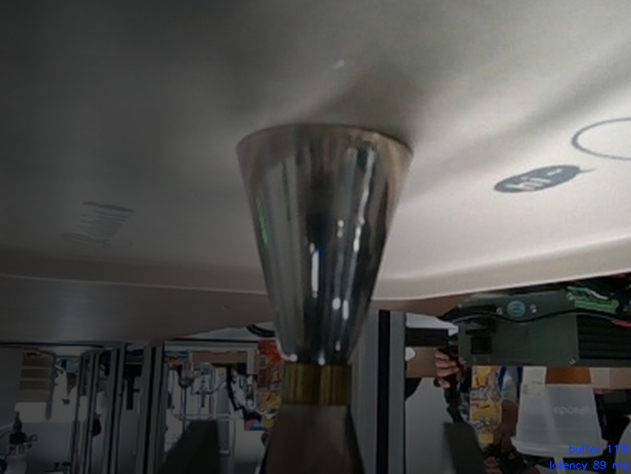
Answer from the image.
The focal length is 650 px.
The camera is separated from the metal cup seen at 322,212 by 5.4 inches.
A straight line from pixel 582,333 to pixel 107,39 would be 16.3 inches long.
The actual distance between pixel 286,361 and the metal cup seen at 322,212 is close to 1.4 inches.
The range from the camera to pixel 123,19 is 3.8 inches.
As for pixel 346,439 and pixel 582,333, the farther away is pixel 582,333.
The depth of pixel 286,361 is 5.7 inches.
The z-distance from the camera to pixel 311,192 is 5.4 inches.
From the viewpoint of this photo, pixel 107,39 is 4.0 inches away.
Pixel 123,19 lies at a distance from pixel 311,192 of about 2.2 inches.
